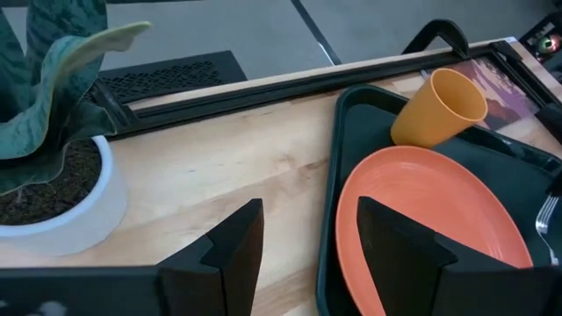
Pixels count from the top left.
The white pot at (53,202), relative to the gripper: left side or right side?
left
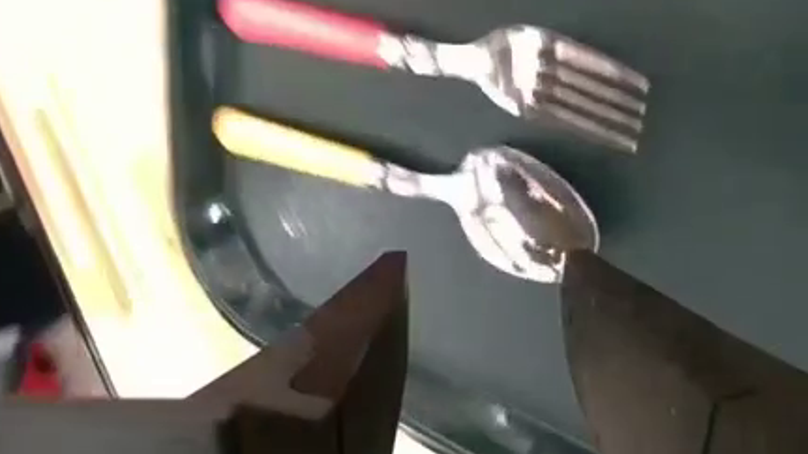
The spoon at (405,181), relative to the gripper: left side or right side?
left
